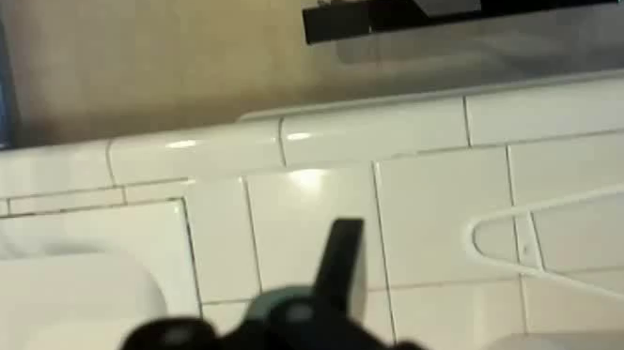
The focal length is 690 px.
distance from the point at column 317, row 145 to the point at column 408, row 314 (cm):
16.2
the point at column 317, row 145 camera range (cm):
58.0
straight-line distance the point at column 409, row 52 to the point at column 385, row 130 (cm):
104.5
the point at column 577, row 64 distance from the point at column 522, row 209 (cm):
102.4
depth offset the point at column 577, row 64 relative to the point at column 385, row 130 (cm):
87.2
depth at the point at column 119, row 114 (cm):
182.4
camera depth of the point at column 409, row 52 (cm):
156.4
